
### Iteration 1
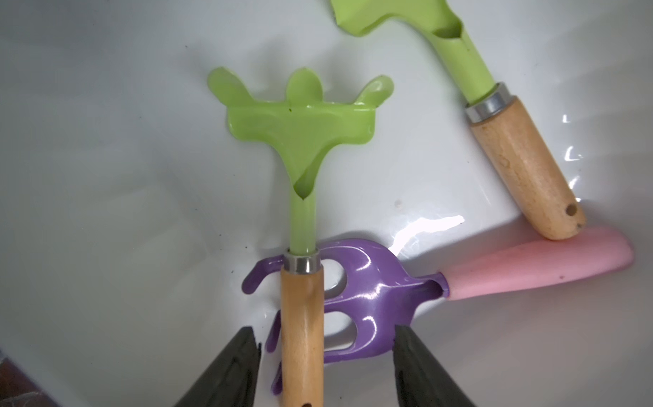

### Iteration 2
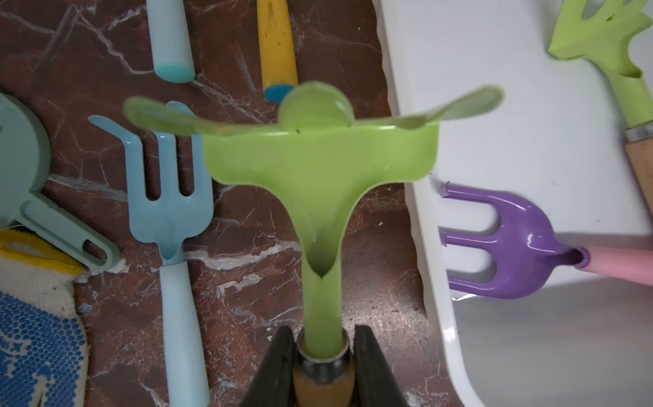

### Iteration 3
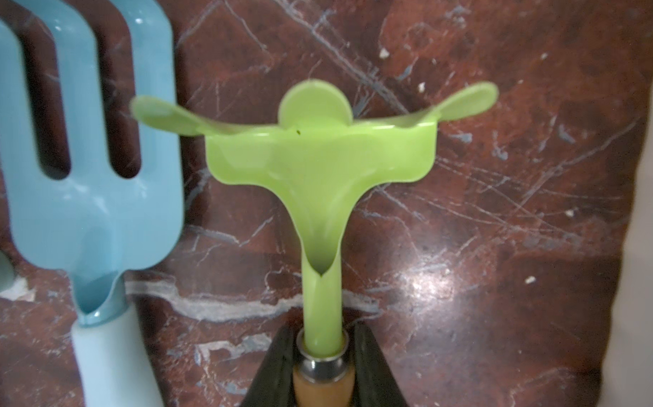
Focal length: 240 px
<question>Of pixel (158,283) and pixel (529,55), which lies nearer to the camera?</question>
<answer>pixel (529,55)</answer>
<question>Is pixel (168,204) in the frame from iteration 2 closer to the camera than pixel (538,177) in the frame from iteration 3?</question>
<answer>No</answer>
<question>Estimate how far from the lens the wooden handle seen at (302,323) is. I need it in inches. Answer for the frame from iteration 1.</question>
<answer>4.6</answer>
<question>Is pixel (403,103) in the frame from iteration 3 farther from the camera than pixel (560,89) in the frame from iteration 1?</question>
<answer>No</answer>
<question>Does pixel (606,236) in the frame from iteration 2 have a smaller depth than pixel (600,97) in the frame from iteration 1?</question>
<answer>No</answer>
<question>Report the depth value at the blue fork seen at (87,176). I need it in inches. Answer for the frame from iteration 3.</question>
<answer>3.2</answer>
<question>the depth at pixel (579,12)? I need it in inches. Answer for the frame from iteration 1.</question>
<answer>4.4</answer>
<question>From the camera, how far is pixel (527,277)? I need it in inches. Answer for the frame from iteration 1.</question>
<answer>5.1</answer>
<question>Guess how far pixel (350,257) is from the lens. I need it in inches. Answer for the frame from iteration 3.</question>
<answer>3.5</answer>
